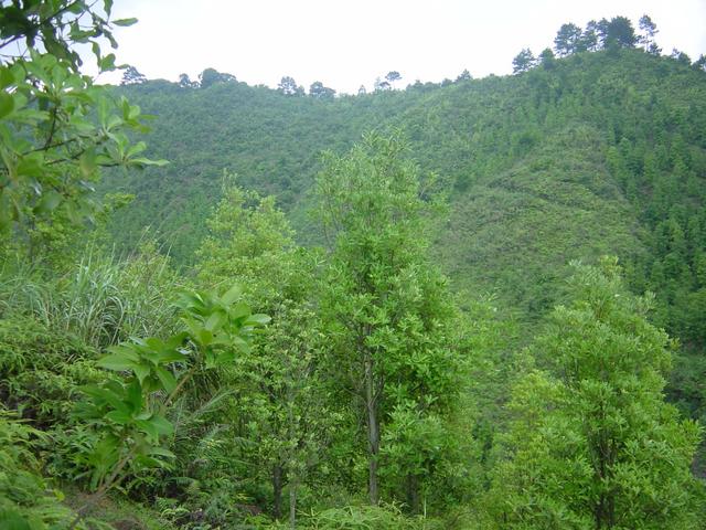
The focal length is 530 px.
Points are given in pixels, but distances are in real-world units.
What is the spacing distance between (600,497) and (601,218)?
1271 inches

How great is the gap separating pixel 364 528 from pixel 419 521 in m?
0.93

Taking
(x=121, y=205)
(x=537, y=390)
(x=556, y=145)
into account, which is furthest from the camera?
(x=556, y=145)

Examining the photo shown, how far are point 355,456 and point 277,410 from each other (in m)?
2.47

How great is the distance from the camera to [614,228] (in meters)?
34.5

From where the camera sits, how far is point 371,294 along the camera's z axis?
655cm

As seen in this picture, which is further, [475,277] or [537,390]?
[475,277]

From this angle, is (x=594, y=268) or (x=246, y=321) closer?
(x=246, y=321)

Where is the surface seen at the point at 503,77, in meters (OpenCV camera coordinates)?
(17.50, -21.72, 62.03)

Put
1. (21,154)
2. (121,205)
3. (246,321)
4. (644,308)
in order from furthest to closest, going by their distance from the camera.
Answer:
(121,205)
(644,308)
(246,321)
(21,154)

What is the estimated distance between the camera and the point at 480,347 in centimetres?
680

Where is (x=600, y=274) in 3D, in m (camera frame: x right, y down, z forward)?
(3.51, 0.13, 7.57)

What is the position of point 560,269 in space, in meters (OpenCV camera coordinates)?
(11.80, 0.28, 30.30)

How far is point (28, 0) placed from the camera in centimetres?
138

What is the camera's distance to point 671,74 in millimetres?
54156

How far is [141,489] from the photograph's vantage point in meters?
3.95

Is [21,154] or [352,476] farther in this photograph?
[352,476]

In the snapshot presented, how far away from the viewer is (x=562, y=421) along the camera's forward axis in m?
6.65

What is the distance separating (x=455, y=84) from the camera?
68562 millimetres

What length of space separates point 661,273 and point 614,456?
2726 centimetres

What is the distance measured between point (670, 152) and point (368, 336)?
4434 centimetres

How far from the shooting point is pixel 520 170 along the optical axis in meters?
42.3

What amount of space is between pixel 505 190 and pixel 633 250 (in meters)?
10.9
